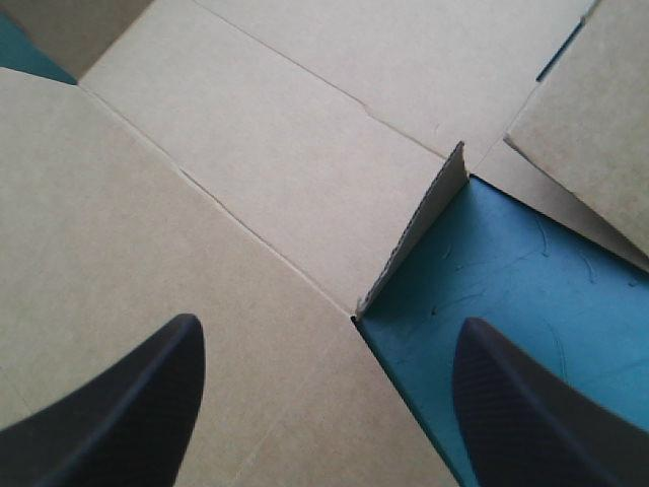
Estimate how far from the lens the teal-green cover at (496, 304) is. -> It's about 0.248 meters away.
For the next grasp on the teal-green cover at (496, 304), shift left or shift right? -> Pretty sure it's right.
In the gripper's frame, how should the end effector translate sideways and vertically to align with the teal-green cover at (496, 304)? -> It's 0.084 meters to the right and 0.054 meters down.
